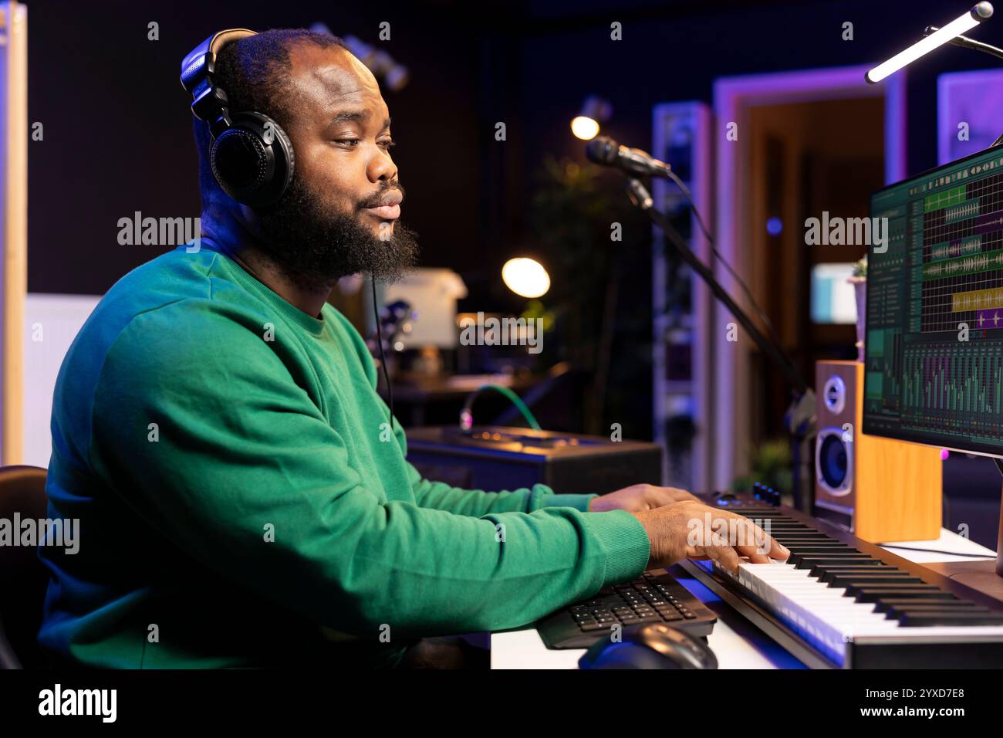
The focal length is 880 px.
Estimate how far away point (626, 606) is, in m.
1.002
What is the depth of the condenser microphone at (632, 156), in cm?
169.8
